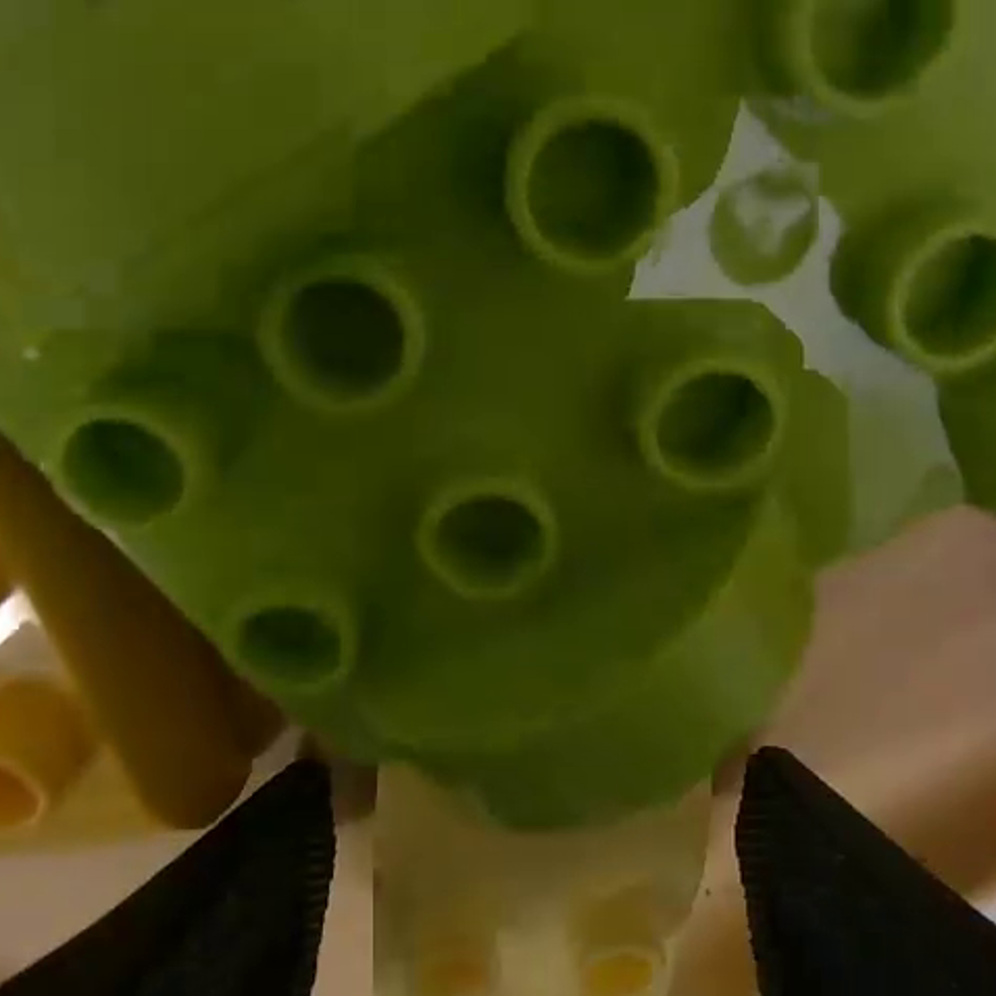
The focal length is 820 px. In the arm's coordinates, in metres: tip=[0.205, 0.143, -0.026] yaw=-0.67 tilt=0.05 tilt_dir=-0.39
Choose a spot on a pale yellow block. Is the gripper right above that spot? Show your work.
Pale yellow block: pixel (540, 869)
Where the gripper would land: (540, 798)
Error right in the picture ~ -0.001 m
Error up in the picture ~ 0.001 m
Picture right, in the arm's axes = (cos(yaw), sin(yaw)) = (cos(-0.67), sin(-0.67)) = (0.784, -0.621)
Picture up, in the arm's axes = (-sin(yaw), cos(yaw)) = (0.621, 0.784)
Move = error right * picture right + error up * picture up = -0.001 * (0.784, -0.621) + 0.001 * (0.621, 0.784) = (0.000, 0.001) m
Target = tip + move = (0.205, 0.143) + (0.000, 0.001) = (0.205, 0.144) m
Distance to move = sqrt(0.000**2 + 0.001**2) = 0.001 m
Lined up (within 0.02 m)? 0.001 < 0.02, so yes
